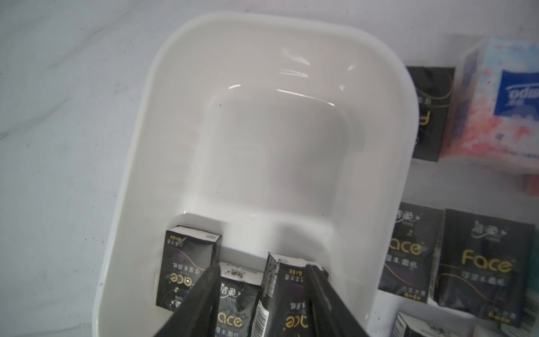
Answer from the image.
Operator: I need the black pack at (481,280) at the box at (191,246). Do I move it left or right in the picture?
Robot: left
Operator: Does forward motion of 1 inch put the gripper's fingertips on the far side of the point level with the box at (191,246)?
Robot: nope
